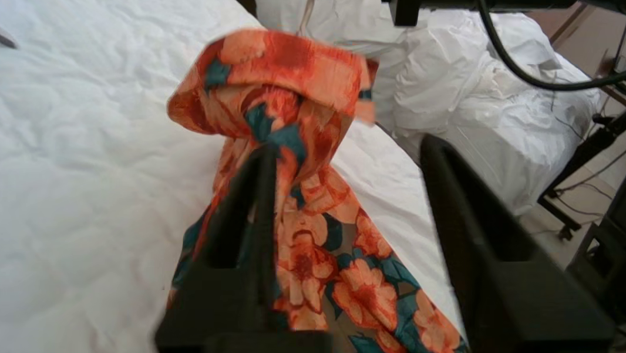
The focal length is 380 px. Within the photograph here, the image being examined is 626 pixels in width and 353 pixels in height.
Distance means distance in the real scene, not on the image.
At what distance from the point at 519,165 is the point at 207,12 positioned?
97.6cm

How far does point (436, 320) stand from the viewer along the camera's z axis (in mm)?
478

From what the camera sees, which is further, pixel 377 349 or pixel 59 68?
pixel 59 68

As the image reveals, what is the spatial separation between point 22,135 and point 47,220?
5.57 inches

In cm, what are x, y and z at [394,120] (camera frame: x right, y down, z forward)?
(27.3, -18.5, 126.8)

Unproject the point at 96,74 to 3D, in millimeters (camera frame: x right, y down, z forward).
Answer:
(-352, -166, 614)

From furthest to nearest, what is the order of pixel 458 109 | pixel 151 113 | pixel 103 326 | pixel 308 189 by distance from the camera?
pixel 458 109
pixel 151 113
pixel 308 189
pixel 103 326

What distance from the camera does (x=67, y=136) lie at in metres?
0.53

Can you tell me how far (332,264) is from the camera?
0.49 metres

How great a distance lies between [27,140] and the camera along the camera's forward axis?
501mm

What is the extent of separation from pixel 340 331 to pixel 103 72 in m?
0.55

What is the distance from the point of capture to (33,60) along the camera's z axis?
0.59 meters

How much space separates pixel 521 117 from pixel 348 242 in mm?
950

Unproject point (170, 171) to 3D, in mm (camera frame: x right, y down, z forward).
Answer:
(-209, -7, 557)

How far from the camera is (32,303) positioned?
14.90 inches

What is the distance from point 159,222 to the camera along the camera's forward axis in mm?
495

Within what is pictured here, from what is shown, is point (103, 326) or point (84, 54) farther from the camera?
point (84, 54)

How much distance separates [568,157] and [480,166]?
0.35 metres

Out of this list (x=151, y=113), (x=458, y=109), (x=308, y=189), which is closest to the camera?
(x=308, y=189)

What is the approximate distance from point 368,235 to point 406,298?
91mm

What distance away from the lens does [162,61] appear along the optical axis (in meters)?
0.68

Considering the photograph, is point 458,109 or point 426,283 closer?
point 426,283

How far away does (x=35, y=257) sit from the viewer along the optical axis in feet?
1.34
